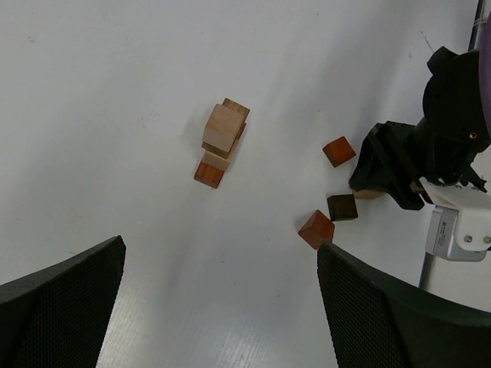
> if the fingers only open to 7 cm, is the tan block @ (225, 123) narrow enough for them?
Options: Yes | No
Yes
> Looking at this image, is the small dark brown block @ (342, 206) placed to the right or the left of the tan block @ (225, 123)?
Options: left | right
right
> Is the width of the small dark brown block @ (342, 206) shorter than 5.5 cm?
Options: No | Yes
Yes
